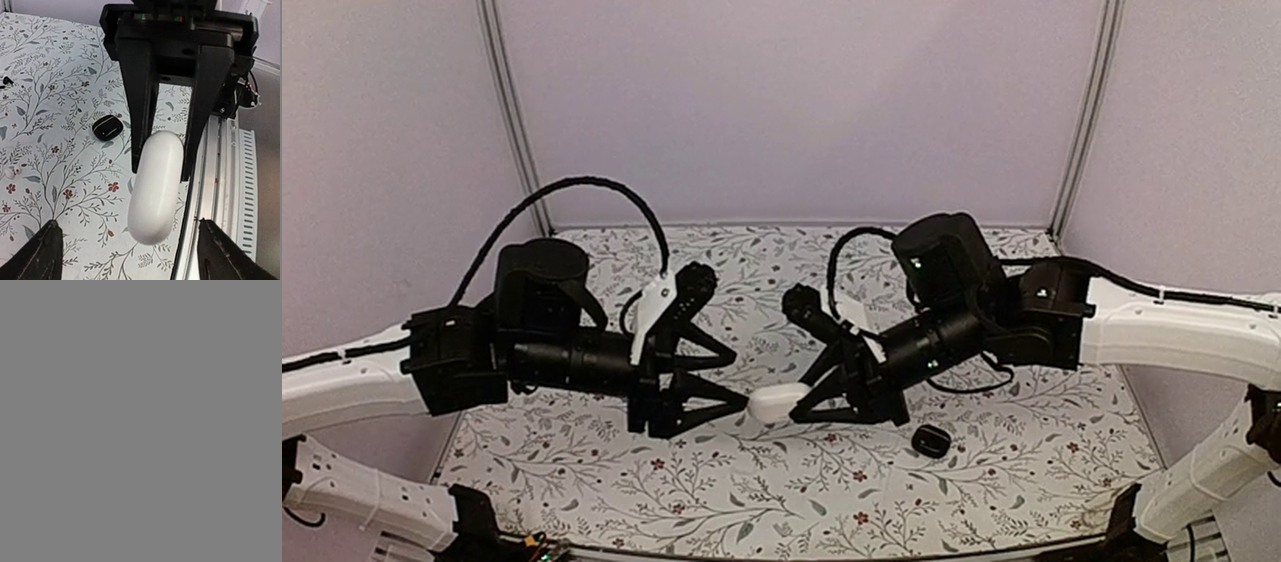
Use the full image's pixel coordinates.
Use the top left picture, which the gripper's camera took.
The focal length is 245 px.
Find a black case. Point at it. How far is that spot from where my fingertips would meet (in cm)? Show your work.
Where the fingertips would meet: at (130, 231), depth ≈ 9.4 cm
Black case: at (107, 127), depth ≈ 43.7 cm
Forward = object depth − fingertip depth = 43.7 − 9.4 = 34.3 cm
Right of the fingertips ≈ -4.1 cm
Down from the fingertips ≈ -1.7 cm
Total distance = √(forward² + right² + down²) = √(34.3² + (-4.1)² + (-1.7)²) = 34.6 cm
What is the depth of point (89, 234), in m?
0.320
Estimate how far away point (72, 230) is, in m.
0.320
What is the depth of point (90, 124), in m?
0.461
